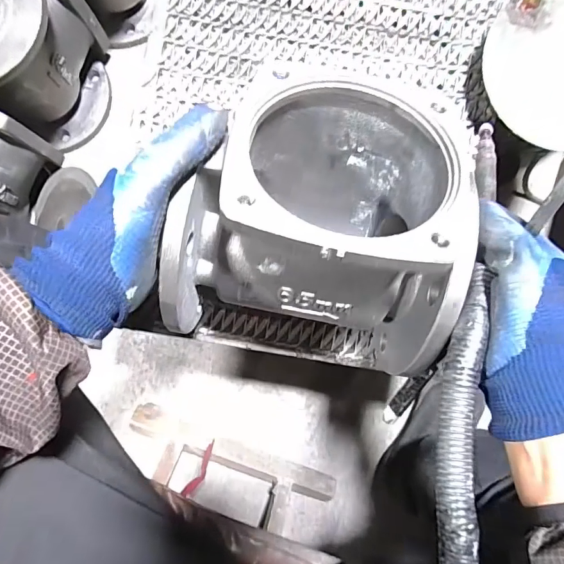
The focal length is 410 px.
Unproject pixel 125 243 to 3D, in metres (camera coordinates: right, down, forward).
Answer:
(-0.086, -0.021, 0.225)

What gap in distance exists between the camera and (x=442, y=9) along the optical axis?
45.3cm

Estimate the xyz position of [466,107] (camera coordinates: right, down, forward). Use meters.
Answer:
(0.203, -0.192, 0.452)

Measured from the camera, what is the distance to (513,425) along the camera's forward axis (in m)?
0.24

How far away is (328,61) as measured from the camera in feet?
1.48

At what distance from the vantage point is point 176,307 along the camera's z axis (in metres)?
0.28

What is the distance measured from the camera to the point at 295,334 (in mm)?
436

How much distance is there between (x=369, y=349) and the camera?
0.43 metres

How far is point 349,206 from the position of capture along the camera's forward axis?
14.86 inches

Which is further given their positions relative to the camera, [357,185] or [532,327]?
[357,185]

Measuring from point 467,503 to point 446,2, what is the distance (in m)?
0.49

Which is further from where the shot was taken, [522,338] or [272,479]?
[272,479]

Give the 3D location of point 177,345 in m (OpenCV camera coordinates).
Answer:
(-0.160, 0.098, 0.631)

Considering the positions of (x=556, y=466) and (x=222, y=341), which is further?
(x=222, y=341)

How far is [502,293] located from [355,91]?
0.17 m

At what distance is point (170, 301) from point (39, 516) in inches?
5.86

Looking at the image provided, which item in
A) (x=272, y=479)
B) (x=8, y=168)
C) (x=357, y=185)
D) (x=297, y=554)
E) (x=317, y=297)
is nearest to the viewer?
(x=317, y=297)

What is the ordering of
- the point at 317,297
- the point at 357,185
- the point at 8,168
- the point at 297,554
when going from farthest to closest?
the point at 8,168 → the point at 297,554 → the point at 357,185 → the point at 317,297

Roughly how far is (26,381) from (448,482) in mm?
237

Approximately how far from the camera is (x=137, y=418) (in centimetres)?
59.7

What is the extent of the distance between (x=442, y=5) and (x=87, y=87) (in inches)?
19.65

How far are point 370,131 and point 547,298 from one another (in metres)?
0.17

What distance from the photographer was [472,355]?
9.82 inches
